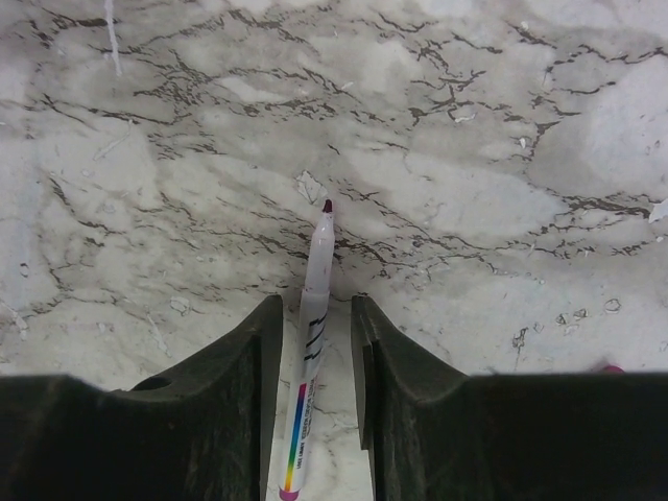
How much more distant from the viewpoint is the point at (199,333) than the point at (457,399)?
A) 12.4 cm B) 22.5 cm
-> A)
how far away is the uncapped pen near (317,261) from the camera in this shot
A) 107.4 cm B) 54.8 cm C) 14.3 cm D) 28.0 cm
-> C)
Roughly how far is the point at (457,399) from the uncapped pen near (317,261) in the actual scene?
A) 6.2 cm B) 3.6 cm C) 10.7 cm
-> C)
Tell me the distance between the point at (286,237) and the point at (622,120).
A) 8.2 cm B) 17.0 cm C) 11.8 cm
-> C)
